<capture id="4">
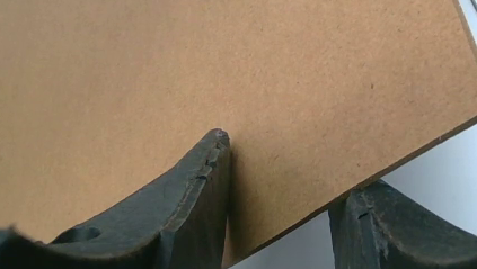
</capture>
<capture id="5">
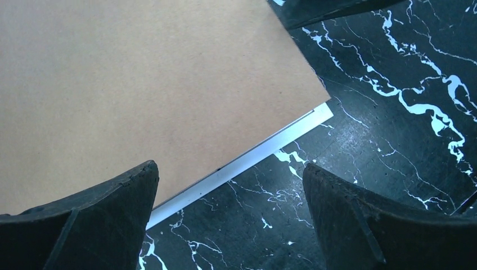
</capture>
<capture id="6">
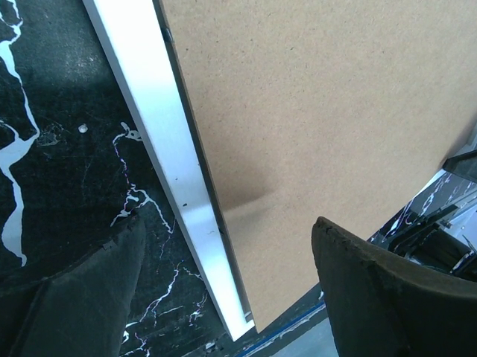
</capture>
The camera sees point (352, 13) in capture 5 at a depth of 154 mm.
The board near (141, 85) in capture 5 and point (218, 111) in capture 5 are 73 mm apart.
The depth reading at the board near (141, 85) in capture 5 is 196 mm.
